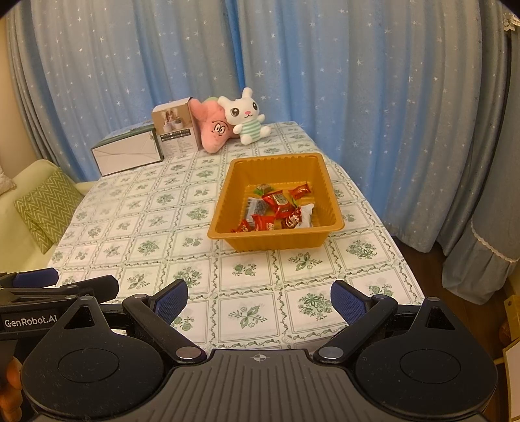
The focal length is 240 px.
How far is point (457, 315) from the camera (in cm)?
91.2
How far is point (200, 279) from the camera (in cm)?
40.1
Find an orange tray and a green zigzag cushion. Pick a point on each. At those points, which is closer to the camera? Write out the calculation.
Orange tray: pixel (286, 172), depth ≈ 57.7 cm
Green zigzag cushion: pixel (49, 208), depth ≈ 103.3 cm
Compare the depths: 57.7 < 103.3
Answer: orange tray
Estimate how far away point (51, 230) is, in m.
1.04
